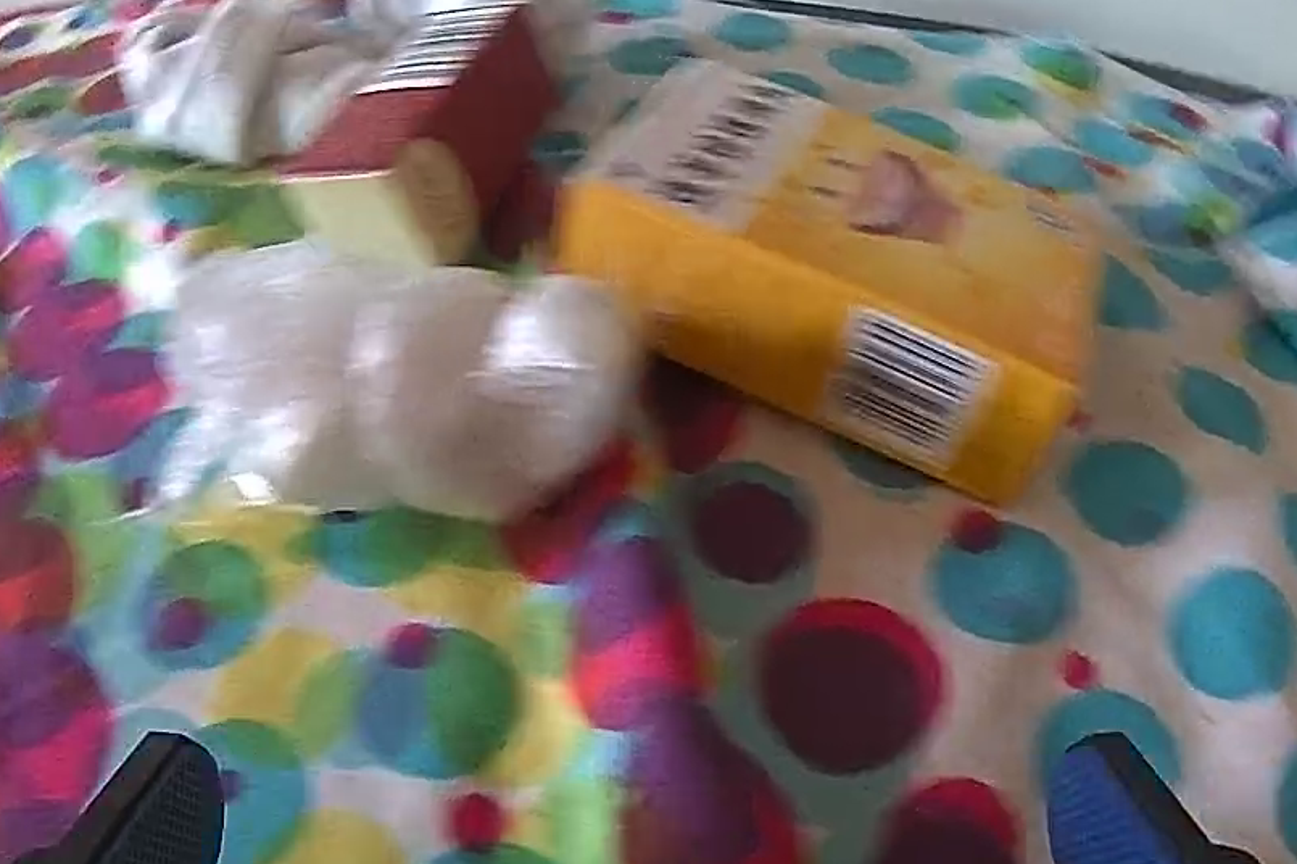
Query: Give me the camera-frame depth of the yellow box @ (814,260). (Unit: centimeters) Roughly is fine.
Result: Its depth is about 15 cm.
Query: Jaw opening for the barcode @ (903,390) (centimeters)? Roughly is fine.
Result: Something like 2 cm.
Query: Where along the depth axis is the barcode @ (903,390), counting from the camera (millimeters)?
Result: Its depth is about 153 mm.
